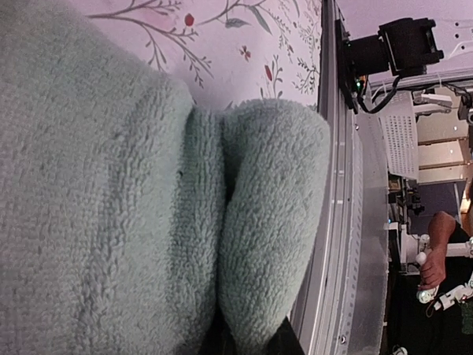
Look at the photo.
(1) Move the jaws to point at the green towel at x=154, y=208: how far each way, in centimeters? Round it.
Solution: 3 centimetres left, 5 centimetres up
